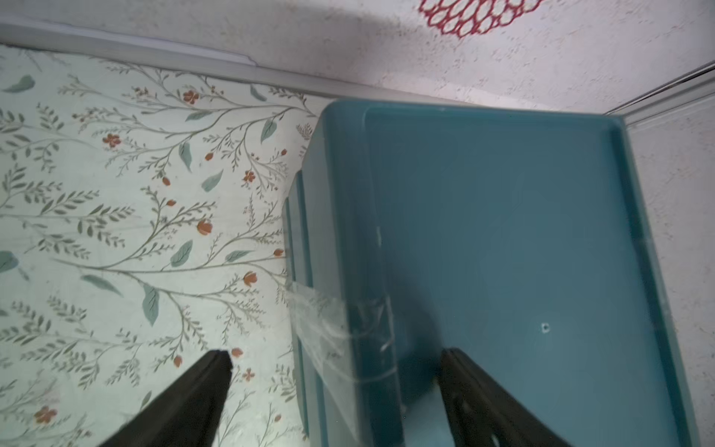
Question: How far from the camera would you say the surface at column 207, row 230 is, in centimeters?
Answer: About 27.9 cm.

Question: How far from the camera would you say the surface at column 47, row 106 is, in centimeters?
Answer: About 25.1 cm.

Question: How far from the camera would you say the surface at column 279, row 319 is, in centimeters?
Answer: About 28.9 cm.

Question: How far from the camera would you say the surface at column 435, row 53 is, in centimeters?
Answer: About 34.8 cm.

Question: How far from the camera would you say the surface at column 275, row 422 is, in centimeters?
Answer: About 27.3 cm.

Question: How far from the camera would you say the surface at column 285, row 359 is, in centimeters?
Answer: About 28.4 cm.

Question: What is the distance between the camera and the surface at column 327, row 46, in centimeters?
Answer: About 33.4 cm.

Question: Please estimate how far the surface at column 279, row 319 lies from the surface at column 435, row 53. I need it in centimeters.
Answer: About 38.7 cm.

